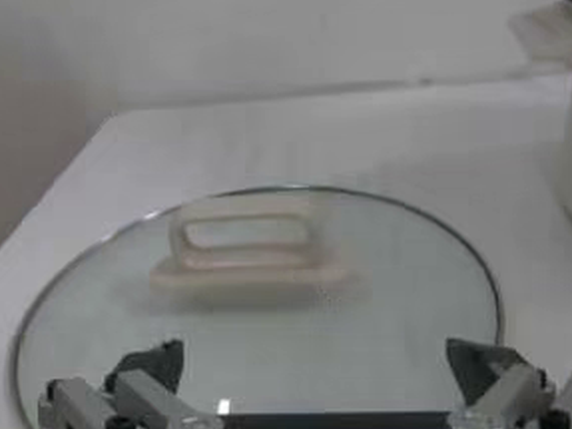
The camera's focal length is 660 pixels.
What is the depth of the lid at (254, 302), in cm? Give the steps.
Actual span ≈ 28.9 cm
Edges: (30, 309), (496, 295)
Span in the image = √((496 − 30)² + (309 − 295)²) = 466 px
Depth = focal length × actual span / span in the image = 660 × 28.9 / 466 = 40.9 cm
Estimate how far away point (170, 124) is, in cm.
70.4
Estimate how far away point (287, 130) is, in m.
0.653
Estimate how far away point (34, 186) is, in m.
0.823
